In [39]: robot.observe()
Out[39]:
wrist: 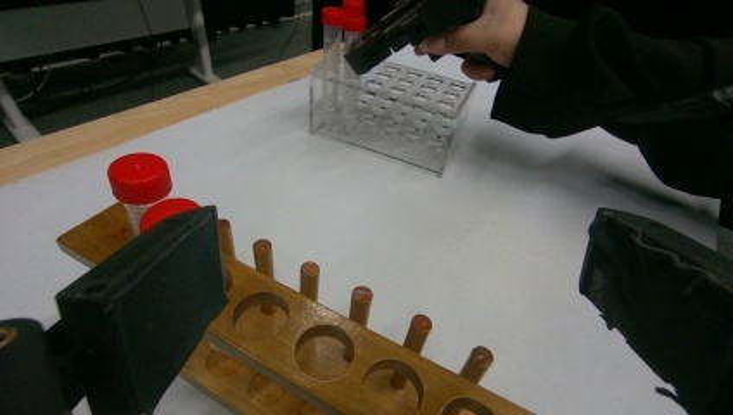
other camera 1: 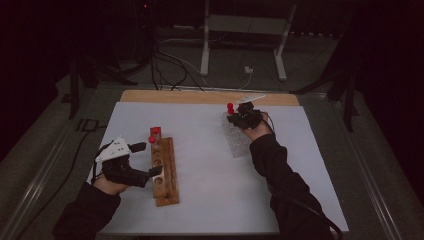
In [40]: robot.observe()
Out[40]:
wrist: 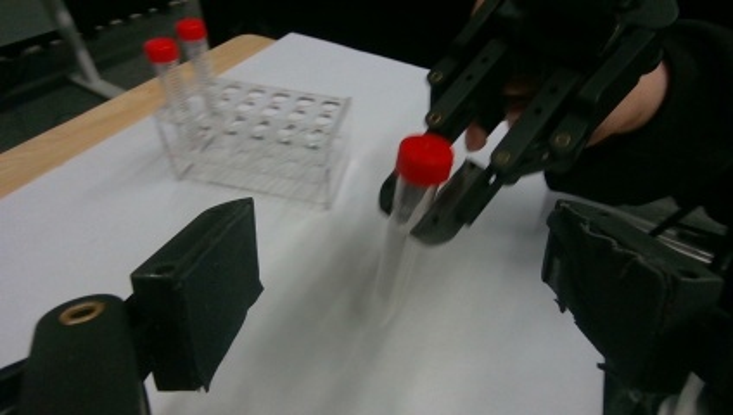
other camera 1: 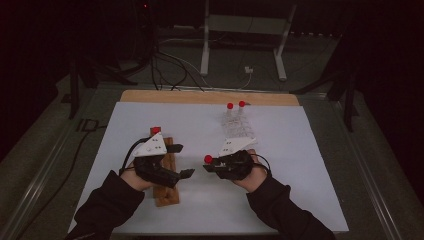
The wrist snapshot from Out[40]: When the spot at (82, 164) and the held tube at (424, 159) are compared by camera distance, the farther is the spot at (82, 164).
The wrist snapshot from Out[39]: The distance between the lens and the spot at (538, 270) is 12 inches.
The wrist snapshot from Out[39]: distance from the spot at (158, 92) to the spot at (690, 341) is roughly 77 inches
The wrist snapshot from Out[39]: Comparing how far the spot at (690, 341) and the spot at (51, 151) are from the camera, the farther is the spot at (51, 151).
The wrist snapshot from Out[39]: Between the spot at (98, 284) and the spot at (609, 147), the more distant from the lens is the spot at (609, 147).
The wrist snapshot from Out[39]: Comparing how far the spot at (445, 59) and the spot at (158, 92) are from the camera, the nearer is the spot at (445, 59).
